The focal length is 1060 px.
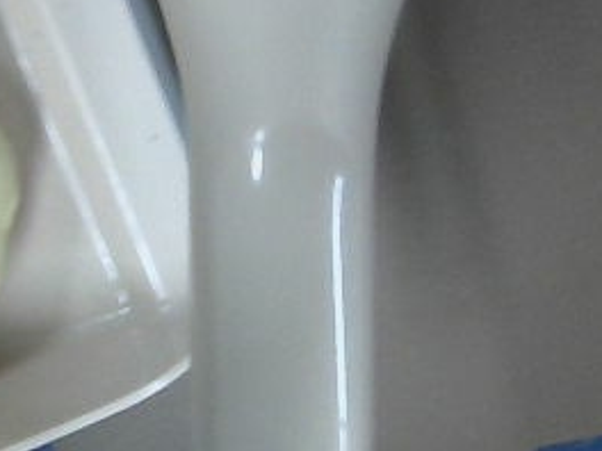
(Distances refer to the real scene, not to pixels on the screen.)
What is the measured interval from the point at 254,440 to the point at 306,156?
36mm

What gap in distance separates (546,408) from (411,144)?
0.09 m

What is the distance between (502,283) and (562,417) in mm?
46

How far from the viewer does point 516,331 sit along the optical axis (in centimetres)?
29.2

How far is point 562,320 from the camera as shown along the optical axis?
11.48 inches

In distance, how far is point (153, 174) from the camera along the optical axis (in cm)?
26.6

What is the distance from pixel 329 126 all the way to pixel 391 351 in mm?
172

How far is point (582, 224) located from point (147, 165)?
0.11m

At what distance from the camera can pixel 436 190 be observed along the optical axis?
27.5 centimetres

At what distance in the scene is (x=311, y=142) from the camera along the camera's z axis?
128mm

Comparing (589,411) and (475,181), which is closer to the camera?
(475,181)

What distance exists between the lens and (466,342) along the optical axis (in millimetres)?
292

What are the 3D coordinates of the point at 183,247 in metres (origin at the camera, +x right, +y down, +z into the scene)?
(-0.030, 0.006, 0.273)

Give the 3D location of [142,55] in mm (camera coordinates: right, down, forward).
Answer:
(-39, -41, 255)

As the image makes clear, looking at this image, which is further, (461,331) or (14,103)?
(461,331)

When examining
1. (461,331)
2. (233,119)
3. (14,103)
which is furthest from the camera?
(461,331)

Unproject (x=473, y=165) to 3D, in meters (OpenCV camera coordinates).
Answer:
(0.043, -0.015, 0.273)

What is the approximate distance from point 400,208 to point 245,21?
155 millimetres

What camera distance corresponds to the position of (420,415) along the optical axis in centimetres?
30.0

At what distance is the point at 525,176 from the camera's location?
0.28m

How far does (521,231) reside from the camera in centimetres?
28.1

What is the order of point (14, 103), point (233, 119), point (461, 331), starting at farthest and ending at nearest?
point (461, 331) → point (14, 103) → point (233, 119)

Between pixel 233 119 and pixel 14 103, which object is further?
pixel 14 103
